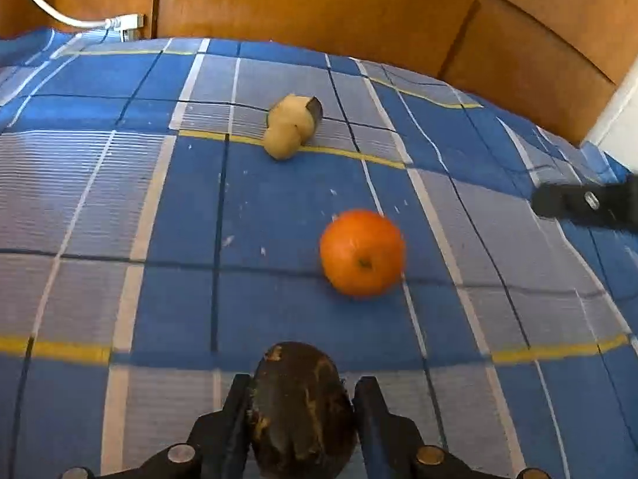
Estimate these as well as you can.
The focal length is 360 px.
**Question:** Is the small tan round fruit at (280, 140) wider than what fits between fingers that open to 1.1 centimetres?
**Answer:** yep

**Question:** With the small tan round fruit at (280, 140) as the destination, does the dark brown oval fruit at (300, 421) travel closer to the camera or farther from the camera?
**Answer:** farther

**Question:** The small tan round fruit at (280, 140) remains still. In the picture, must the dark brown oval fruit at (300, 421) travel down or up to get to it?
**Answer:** up

